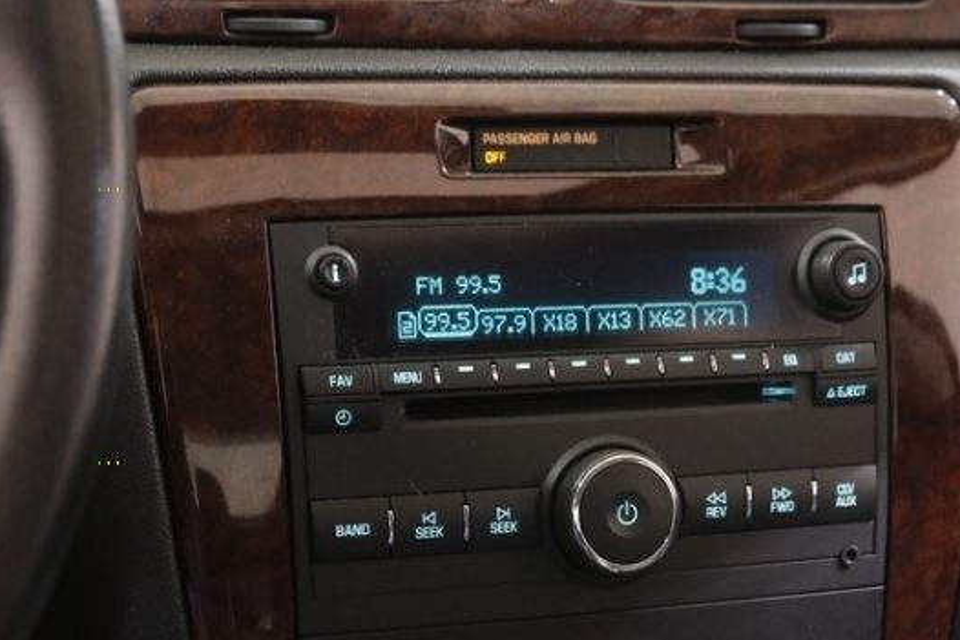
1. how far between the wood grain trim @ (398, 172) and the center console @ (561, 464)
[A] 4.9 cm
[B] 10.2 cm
[B] 10.2 cm
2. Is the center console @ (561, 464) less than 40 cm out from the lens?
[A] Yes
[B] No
[B] No
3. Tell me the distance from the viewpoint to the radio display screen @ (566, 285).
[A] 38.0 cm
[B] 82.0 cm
[B] 82.0 cm
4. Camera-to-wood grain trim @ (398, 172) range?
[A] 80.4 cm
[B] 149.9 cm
[A] 80.4 cm
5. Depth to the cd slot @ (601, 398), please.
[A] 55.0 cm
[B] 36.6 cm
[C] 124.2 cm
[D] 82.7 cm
[D] 82.7 cm
